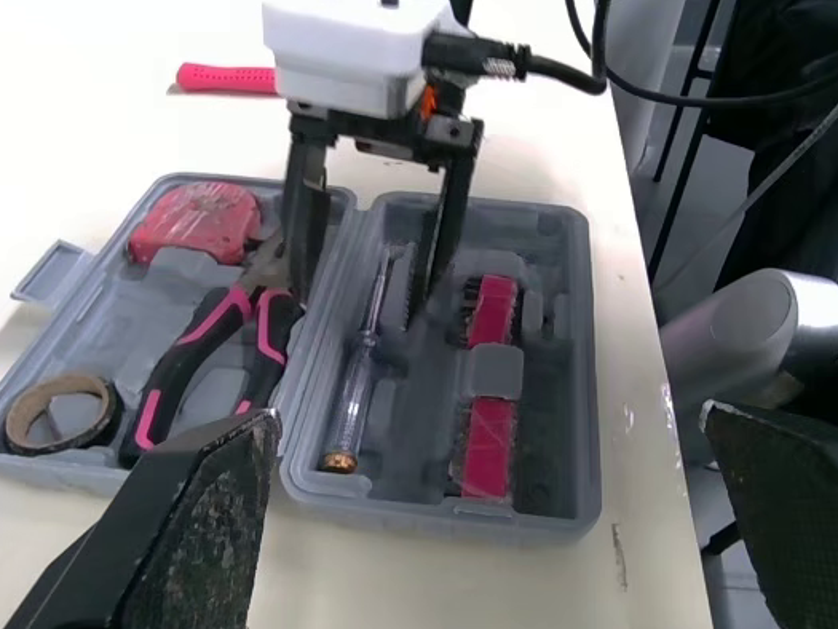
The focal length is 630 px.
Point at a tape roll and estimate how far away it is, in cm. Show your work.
Position in the image: (31, 403)
Endpoints: (6, 422), (121, 403)
Span in the image = √((121 − 6)² + (422 − 403)²) = 117 px
Real span ≈ 4.5 cm
Distance from the camera = focal length × real span / span in the image = 630 × 4.5 / 117 = 24.2 cm
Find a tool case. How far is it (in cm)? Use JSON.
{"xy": [120, 312], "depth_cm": 28.9}
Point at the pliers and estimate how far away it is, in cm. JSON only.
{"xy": [262, 296], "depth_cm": 28.3}
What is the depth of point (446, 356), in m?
0.274
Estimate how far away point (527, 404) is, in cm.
25.4
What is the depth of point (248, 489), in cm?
8.7
